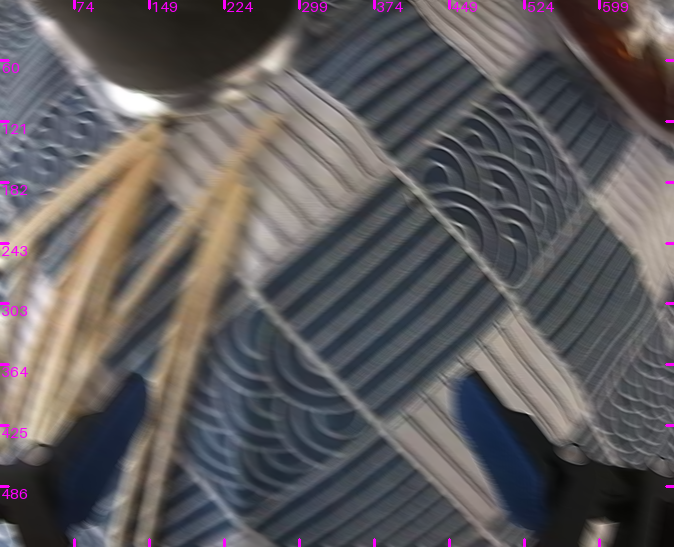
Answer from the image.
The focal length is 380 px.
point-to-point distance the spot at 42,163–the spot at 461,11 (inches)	9.1
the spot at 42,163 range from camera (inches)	5.4
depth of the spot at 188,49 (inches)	4.3
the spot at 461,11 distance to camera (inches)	6.1
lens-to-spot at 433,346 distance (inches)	5.6
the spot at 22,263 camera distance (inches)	5.2
